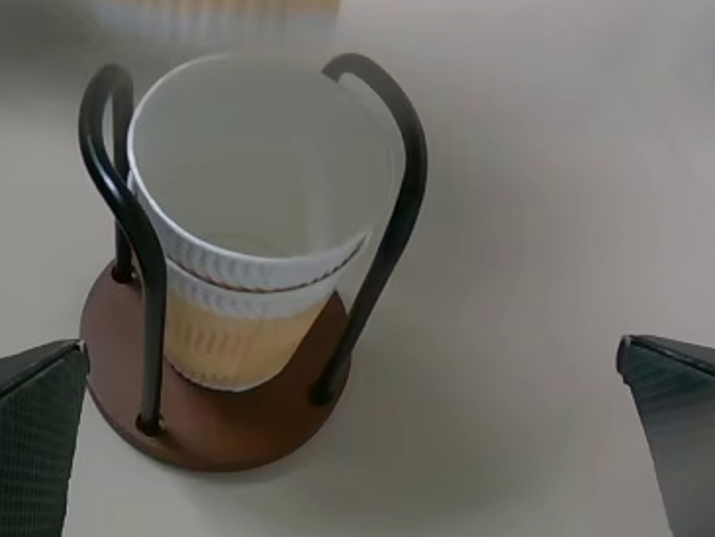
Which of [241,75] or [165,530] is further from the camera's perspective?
[165,530]

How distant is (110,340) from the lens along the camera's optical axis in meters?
0.285

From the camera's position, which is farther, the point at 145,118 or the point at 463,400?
the point at 463,400

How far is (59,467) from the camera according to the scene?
0.288ft

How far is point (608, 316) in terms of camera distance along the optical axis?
0.356m

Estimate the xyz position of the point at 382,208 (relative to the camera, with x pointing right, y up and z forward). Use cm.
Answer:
(0.6, 1.6, 20.5)

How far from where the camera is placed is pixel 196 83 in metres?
0.206

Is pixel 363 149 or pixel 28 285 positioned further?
pixel 28 285

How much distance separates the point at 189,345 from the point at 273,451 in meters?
0.056

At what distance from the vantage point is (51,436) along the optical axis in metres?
0.085

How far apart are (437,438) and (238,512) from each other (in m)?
0.083

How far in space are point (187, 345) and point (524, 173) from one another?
0.689ft

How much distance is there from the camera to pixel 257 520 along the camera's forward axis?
270 mm

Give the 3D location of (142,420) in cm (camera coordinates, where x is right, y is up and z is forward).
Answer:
(-7.5, -5.3, 26.2)

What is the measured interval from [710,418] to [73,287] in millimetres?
261

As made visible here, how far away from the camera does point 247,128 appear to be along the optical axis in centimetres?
21.5

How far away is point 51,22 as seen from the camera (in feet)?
1.219
